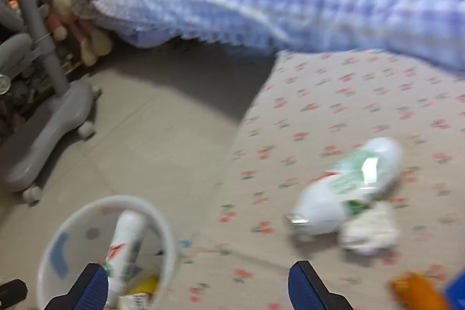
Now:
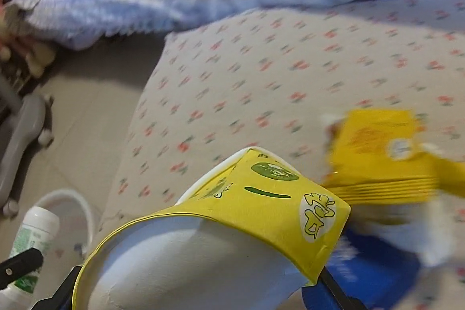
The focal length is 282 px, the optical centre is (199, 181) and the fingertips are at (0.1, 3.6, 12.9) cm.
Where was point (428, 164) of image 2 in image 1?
out of view
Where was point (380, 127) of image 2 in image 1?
out of view
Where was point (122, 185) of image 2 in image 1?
[226, 212]
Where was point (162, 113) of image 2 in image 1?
[281, 137]
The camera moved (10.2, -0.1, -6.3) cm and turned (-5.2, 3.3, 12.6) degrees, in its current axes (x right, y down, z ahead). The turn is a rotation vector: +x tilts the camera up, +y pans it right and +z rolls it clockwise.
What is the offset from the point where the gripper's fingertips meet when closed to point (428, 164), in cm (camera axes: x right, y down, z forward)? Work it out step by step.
In image 1: out of view, so can't triangulate
Estimated depth ≈ 11.4 cm
Right of the camera ≈ 12.2 cm
Down from the camera ≈ -0.9 cm
Offset = (right, down, depth) - fingertips = (12.2, -0.9, 11.4) - (0.1, 3.6, 12.9) = (12.1, -4.5, -1.5) cm
Is that point where the fingertips would close? no
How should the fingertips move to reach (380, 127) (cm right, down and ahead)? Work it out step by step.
In image 1: out of view, so can't triangulate
Estimated depth ≈ 16.1 cm
Right of the camera ≈ 12.3 cm
Down from the camera ≈ -3.7 cm
Offset = (right, down, depth) - fingertips = (12.3, -3.7, 16.1) - (0.1, 3.6, 12.9) = (12.2, -7.3, 3.2) cm
Is that point where the fingertips would close? no
